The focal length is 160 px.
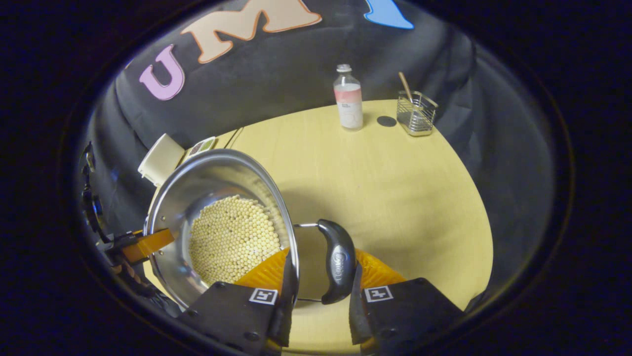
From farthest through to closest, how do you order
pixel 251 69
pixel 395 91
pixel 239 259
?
1. pixel 395 91
2. pixel 251 69
3. pixel 239 259

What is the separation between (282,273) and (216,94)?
0.57 meters

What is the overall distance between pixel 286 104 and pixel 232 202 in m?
0.40

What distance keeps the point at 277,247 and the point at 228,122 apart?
1.717 feet

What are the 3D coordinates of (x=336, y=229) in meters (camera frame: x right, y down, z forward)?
(0.017, 0.044, 0.124)

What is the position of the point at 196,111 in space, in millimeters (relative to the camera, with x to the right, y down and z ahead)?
(-431, -285, 388)

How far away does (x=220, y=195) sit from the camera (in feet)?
0.77

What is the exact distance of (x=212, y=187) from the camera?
0.23m

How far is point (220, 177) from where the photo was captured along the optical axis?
0.21 metres

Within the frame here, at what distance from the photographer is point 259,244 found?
19.6cm

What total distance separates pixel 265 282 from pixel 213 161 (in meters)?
0.19

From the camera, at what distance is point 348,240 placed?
0.384 feet

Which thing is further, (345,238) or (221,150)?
(221,150)

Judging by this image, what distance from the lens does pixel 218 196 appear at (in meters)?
0.23

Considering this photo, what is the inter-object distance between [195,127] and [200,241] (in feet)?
1.65

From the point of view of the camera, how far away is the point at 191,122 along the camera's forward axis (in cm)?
41.6

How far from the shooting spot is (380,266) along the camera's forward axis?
100 millimetres

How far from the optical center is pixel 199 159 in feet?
0.62

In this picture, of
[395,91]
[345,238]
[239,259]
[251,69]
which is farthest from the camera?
[395,91]

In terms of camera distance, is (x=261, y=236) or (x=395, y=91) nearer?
(x=261, y=236)

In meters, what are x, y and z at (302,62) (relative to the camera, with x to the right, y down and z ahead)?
(-0.040, -0.375, 0.316)

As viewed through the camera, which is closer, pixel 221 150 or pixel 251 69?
pixel 221 150

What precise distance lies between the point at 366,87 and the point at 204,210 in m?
0.57
